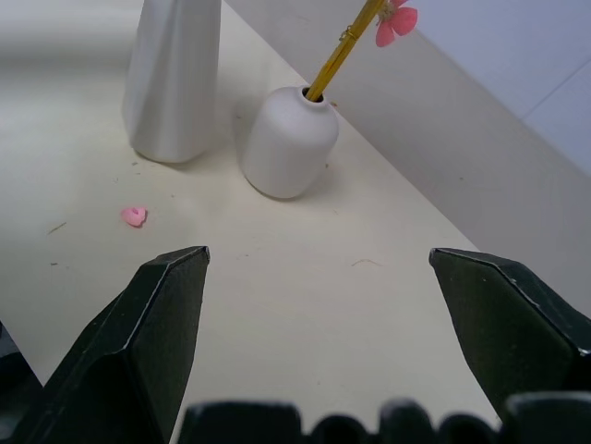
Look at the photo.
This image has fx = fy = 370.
how far away is the point at x=374, y=278 from the point at x=451, y=303
(Unit: centimeters)
=> It's about 26.3 cm.
Distance from camera: which is greater, the point at x=419, y=178 or the point at x=125, y=172?
=> the point at x=419, y=178
Estimate the camera's range to the point at x=451, y=303. (Unit: centimeters)
=> Depth: 9.4 cm.
Relative to the camera, is the point at x=123, y=113 nearer than the point at x=197, y=74? Return a boolean.
=> false
